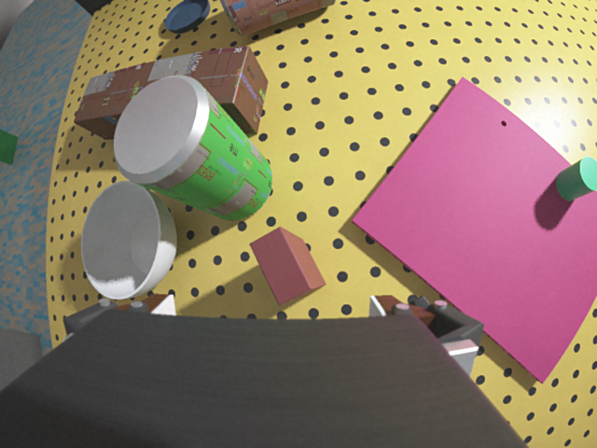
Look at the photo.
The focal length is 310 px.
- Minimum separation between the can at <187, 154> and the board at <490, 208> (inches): 2.8
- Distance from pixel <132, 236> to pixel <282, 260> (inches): 7.3
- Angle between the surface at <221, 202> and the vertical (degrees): 0
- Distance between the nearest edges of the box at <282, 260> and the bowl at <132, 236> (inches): 3.1
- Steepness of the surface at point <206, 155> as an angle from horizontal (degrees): 90
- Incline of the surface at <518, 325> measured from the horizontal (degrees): 0
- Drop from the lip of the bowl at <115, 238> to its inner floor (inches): 1.9
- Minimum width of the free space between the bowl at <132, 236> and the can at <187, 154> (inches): 0.8
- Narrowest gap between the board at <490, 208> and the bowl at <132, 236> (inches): 5.5
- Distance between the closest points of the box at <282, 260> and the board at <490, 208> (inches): 1.6
